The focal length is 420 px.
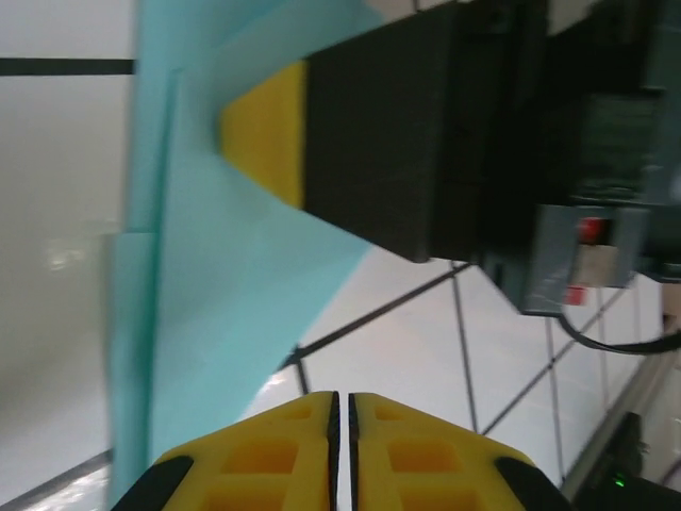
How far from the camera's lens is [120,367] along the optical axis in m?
0.115

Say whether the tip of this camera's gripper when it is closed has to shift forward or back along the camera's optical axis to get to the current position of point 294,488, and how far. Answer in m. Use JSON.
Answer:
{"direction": "back", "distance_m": 0.037}

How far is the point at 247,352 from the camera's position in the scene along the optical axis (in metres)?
0.141

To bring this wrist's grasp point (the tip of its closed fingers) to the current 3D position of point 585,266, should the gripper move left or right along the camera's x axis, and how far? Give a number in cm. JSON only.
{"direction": "right", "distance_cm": 4.6}

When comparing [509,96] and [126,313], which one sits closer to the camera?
[509,96]

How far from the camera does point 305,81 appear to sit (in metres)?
0.096

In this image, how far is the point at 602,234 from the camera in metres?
0.081

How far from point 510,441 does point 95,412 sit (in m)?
0.241

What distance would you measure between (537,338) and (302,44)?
0.775ft

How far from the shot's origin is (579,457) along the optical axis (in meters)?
0.342

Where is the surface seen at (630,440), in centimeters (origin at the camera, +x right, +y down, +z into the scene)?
(28.0, 17.5, 40.0)

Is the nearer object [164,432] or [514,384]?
[164,432]

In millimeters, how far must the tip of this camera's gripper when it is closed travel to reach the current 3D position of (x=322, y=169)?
56

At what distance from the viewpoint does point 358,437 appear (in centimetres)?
7.2

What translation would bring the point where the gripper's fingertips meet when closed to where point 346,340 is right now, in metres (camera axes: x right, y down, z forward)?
(0.002, -0.001, 0.075)

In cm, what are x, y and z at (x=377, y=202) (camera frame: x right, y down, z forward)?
(0.9, -1.3, 9.6)

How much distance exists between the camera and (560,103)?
0.077 metres

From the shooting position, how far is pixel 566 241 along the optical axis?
7.7cm

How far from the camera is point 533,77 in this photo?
0.297 feet

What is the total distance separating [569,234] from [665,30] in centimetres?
3.5

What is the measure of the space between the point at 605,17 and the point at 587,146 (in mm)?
26

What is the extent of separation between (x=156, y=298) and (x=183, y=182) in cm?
3.5

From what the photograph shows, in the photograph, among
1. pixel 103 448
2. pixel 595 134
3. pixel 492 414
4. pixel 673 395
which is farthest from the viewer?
pixel 673 395

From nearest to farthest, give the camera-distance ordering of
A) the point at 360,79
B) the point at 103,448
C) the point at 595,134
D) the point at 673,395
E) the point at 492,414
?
the point at 595,134 → the point at 360,79 → the point at 103,448 → the point at 492,414 → the point at 673,395

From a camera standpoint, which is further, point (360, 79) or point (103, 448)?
point (103, 448)

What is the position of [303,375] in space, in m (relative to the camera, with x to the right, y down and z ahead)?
(-0.013, 0.043, 0.156)

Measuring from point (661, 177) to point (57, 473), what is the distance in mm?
149
